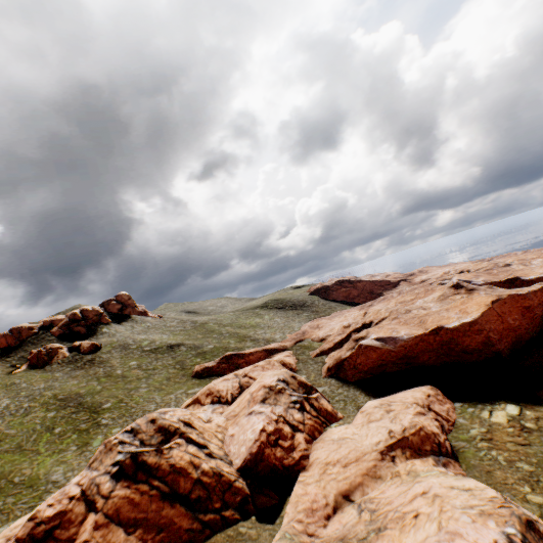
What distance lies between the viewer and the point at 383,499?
24420mm

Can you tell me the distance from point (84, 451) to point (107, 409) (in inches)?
332

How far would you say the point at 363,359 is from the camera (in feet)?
155

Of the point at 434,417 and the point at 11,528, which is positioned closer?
the point at 11,528

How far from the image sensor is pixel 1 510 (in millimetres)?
28612

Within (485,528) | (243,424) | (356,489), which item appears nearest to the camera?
(485,528)

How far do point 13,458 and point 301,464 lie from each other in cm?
3134

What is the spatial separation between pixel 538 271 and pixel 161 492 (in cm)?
7930

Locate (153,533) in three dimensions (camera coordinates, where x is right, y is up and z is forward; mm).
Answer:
(-8611, -19265, 23805)

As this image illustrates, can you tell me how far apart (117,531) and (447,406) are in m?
35.0

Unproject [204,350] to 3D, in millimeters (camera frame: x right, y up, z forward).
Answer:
(-13366, -15876, 64529)

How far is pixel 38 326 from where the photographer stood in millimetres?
72101

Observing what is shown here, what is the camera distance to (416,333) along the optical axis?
156ft

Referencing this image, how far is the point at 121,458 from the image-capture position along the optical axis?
1066 inches

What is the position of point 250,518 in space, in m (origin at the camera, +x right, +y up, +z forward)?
(-1.74, -20.12, 26.36)

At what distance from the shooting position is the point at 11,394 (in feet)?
166

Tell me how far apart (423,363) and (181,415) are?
3494cm

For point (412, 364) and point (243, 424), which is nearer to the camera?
point (243, 424)

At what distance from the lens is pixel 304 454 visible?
102ft

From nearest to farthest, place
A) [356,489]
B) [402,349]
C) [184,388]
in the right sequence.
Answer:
[356,489] → [402,349] → [184,388]

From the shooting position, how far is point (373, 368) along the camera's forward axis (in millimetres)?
47984

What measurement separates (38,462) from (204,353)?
103 feet

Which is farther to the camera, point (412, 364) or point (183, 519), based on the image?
point (412, 364)
